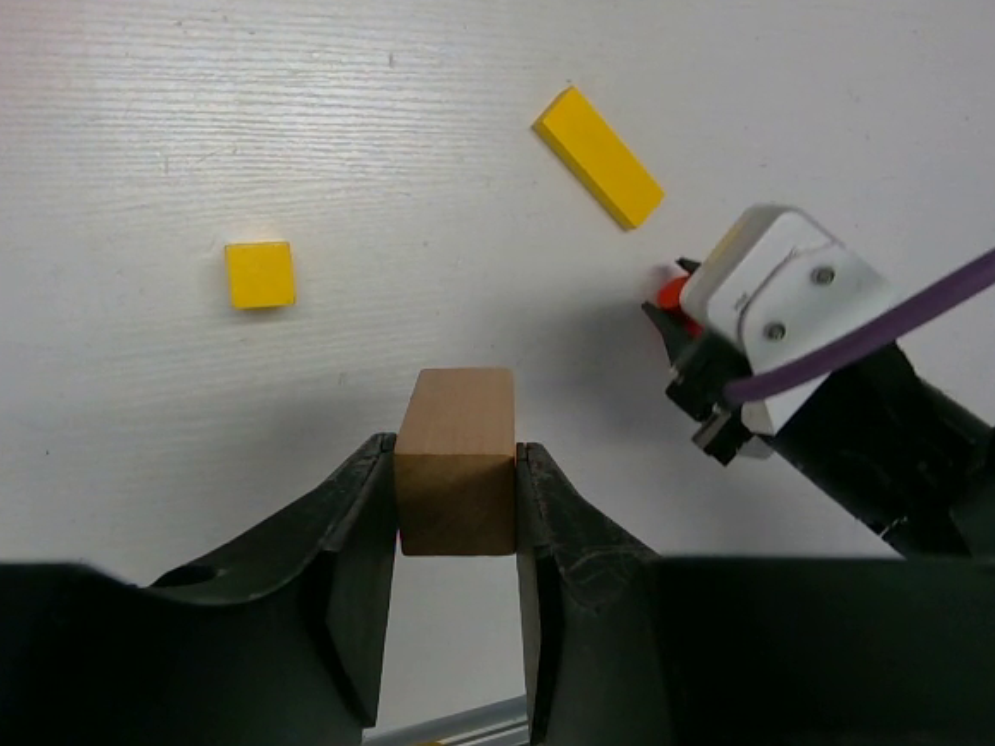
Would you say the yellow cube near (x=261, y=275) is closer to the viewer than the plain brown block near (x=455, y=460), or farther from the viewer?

Farther

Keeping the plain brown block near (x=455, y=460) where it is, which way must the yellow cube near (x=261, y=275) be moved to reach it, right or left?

Right

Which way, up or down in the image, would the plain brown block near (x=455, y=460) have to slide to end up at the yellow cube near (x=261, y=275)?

Up

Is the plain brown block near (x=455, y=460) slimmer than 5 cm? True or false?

True

